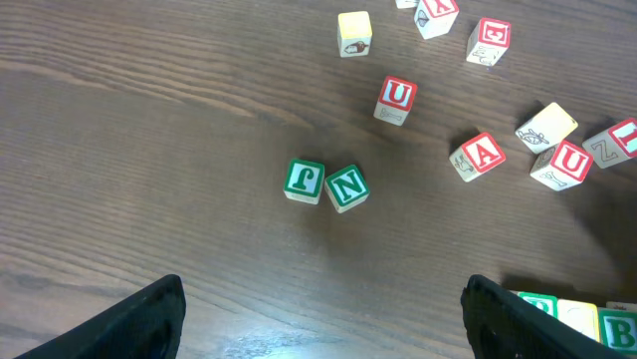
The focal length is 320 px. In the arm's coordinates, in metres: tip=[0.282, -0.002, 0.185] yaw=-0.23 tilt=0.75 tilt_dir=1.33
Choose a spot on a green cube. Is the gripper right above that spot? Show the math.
Green cube: pixel (348, 190)
Going straight down, the gripper lands at: (316, 284)
Error right in the image ≈ 0.027 m
Error up in the image ≈ 0.075 m
Image right, in the arm's axes = (cos(yaw), sin(yaw)) = (cos(-0.23), sin(-0.23)) = (0.974, -0.228)
Image up, in the arm's axes = (-sin(yaw), cos(yaw)) = (0.228, 0.974)
Move = error right * image right + error up * image up = 0.027 * (0.974, -0.228) + 0.075 * (0.228, 0.974) = (0.043, 0.067) m
Goal = tip + move = (0.282, -0.002) + (0.043, 0.067) = (0.325, 0.065) m
Distance to move = sqrt(0.043^2 + 0.067^2) = 0.080 m
Lined up (within 0.02 m)? 0.080 >= 0.02, so no
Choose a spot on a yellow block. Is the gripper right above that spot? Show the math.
Yellow block: pixel (354, 24)
Going straight down, the gripper lands at: (316, 284)
Error right in the image ≈ 0.036 m
Error up in the image ≈ 0.243 m
Image right, in the arm's axes = (cos(yaw), sin(yaw)) = (cos(-0.23), sin(-0.23)) = (0.974, -0.228)
Image up, in the arm's axes = (-sin(yaw), cos(yaw)) = (0.228, 0.974)
Move = error right * image right + error up * image up = 0.036 * (0.974, -0.228) + 0.243 * (0.228, 0.974) = (0.090, 0.228) m
Goal = tip + move = (0.282, -0.002) + (0.090, 0.228) = (0.372, 0.226) m
Distance to move = sqrt(0.090^2 + 0.228^2) = 0.245 m
Lined up (within 0.02 m)? 0.245 >= 0.02, so no
